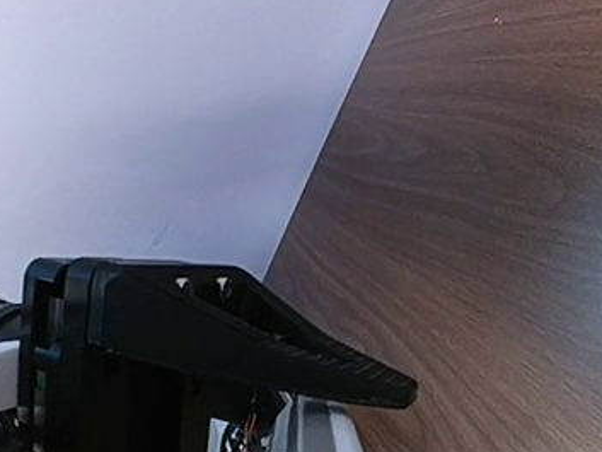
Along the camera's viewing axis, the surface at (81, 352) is 131 millimeters out.
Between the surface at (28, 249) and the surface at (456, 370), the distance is 588 millimeters.
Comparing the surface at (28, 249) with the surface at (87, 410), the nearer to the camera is the surface at (87, 410).
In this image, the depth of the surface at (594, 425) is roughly 255 millimeters.
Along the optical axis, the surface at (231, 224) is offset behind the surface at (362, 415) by 345 millimeters.
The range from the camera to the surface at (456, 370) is 367 millimeters.
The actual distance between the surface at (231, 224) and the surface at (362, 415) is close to 405 millimeters.
